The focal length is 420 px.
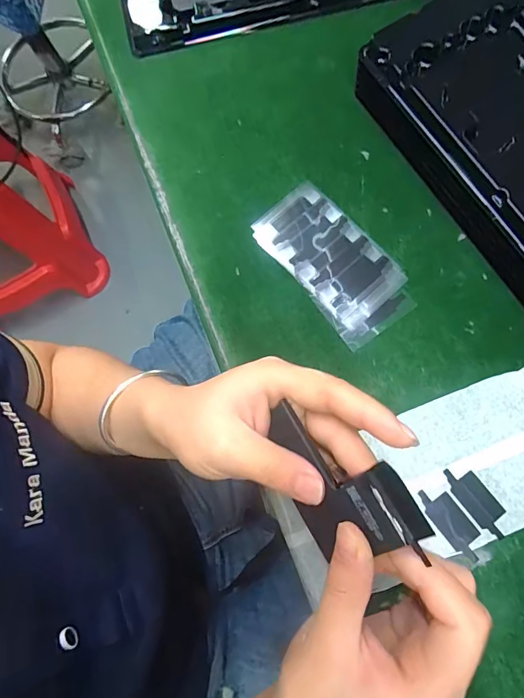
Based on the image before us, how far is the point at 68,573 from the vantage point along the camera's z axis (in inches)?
9.80

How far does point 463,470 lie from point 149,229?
4.688 feet

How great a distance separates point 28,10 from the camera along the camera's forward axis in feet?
3.243

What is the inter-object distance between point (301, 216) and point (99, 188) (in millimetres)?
1252

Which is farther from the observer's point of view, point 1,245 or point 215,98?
point 1,245

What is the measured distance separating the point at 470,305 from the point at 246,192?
0.183 m

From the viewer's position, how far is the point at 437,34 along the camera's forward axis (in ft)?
0.907

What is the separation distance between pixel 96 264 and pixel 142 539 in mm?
996

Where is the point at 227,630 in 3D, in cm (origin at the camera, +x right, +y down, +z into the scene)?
(-3.5, 29.7, 42.7)

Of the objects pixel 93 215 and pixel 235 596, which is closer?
pixel 235 596

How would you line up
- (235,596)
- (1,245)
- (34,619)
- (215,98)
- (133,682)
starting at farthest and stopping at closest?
(1,245), (235,596), (215,98), (133,682), (34,619)

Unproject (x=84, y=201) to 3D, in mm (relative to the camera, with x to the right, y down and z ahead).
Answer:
(-542, -455, 1399)

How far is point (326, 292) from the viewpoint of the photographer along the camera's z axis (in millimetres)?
289

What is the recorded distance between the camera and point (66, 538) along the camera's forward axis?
0.255m

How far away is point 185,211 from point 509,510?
0.301m

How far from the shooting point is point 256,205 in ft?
1.036

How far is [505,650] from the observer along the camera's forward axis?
21.6cm

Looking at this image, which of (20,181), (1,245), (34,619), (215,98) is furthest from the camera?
(20,181)

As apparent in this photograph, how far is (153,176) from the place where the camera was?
1.090 ft

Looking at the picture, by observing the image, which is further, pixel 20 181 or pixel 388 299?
pixel 20 181

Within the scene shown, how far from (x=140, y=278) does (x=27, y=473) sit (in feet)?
4.643

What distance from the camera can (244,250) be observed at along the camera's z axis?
306 millimetres

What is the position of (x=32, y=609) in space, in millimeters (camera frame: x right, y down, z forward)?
(-118, 137, 224)
